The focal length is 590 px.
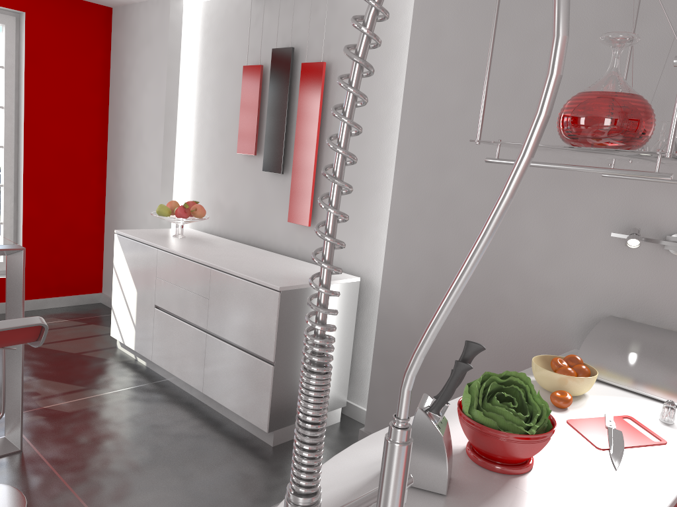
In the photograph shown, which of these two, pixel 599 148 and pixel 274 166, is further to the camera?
pixel 274 166

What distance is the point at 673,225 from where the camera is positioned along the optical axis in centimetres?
212

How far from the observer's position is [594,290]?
2331mm

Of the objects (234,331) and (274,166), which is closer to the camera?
(234,331)

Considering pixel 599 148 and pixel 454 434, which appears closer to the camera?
pixel 599 148

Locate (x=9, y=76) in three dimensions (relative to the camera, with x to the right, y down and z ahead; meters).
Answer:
(-2.60, -1.41, 4.64)

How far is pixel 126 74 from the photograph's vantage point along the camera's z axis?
4889mm

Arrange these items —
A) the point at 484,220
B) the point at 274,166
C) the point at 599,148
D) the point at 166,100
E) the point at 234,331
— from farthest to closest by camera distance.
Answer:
the point at 166,100, the point at 274,166, the point at 234,331, the point at 484,220, the point at 599,148

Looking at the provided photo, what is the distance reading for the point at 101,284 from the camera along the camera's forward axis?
5.40 m

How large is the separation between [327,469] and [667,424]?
3.56 ft

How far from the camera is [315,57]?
364 cm

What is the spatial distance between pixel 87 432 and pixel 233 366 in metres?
0.82

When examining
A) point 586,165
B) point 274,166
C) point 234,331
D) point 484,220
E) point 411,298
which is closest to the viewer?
point 586,165

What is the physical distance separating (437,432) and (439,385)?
170 cm

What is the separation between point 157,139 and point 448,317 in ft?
9.55

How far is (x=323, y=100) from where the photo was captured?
11.8ft

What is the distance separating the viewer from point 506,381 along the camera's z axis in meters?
1.44

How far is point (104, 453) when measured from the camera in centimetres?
288

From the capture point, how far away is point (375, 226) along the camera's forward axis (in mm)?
3370

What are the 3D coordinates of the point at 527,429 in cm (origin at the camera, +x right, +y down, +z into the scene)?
(44, 41, 136)

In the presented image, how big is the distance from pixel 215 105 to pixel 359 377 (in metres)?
2.30

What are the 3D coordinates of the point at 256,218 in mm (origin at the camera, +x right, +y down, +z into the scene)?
(-574, -249, 4121)

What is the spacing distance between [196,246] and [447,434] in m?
2.85
